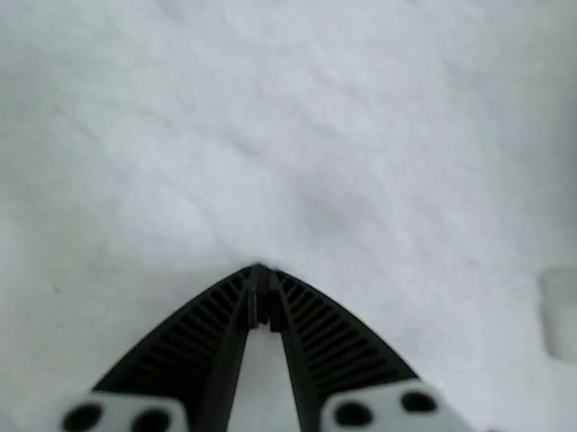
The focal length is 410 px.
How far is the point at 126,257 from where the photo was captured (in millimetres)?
131

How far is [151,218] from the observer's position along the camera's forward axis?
0.13m

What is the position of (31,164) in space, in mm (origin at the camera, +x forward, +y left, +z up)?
(124, 78, 16)

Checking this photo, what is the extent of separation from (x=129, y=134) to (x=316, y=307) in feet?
0.24

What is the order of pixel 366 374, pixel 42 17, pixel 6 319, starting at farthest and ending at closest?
pixel 6 319 → pixel 42 17 → pixel 366 374

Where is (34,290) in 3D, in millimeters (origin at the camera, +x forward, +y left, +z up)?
(137, 85, -25)

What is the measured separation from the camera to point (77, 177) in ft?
0.41

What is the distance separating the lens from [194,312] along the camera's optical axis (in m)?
0.10

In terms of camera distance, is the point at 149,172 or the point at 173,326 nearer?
the point at 173,326

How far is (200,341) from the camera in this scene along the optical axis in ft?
0.31

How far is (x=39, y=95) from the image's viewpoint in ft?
0.39

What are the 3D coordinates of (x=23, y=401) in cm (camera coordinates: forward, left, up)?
(13.8, 9.0, -6.3)

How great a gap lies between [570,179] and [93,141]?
5.51 inches

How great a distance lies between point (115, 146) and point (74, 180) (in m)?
0.02

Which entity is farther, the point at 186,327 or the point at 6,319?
the point at 6,319

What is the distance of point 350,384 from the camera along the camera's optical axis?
8.6cm

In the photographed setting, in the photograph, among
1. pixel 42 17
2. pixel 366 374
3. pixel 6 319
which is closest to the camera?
pixel 366 374

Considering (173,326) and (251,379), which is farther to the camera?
(251,379)

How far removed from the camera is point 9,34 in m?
0.11

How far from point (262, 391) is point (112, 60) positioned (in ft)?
0.38

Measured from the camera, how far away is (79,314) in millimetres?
137

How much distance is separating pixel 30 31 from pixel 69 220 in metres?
0.06
